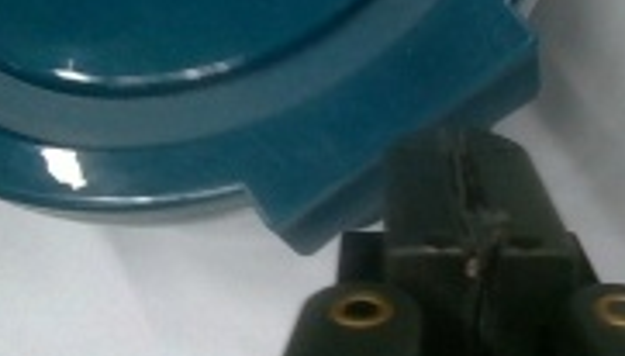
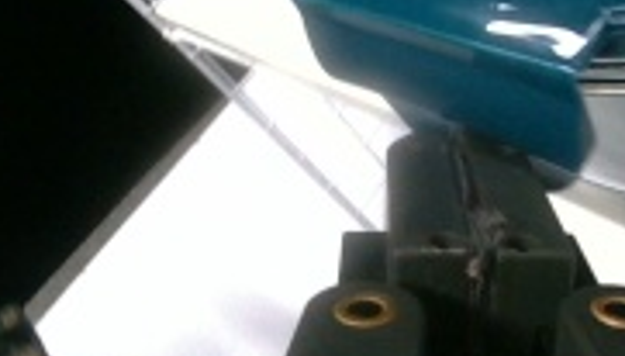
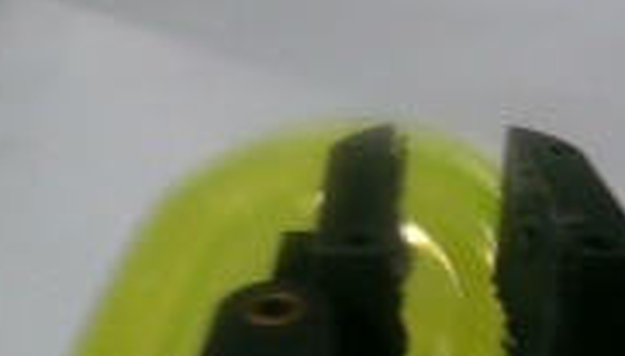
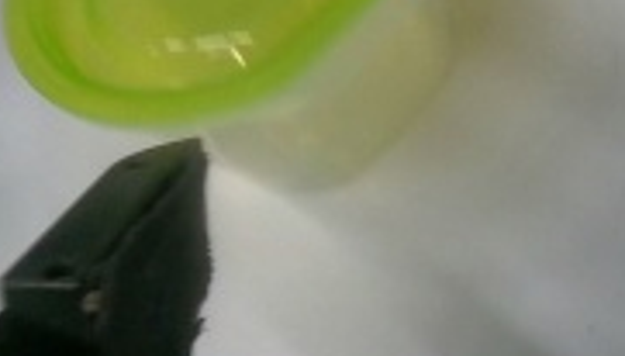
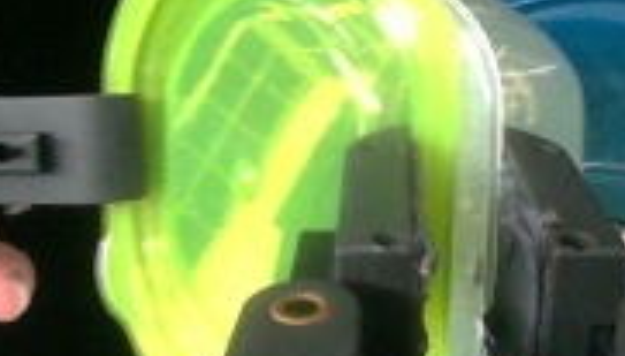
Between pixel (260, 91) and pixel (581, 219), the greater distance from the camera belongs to pixel (260, 91).
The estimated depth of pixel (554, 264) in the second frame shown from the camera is 8 centimeters.
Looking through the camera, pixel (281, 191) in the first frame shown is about 10 centimeters away.
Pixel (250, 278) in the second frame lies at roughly 47 centimeters from the camera.
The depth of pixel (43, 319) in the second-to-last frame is 7 centimeters.
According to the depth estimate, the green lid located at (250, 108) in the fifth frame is 16 centimeters from the camera.
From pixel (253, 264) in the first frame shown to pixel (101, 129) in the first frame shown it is 7 centimeters.
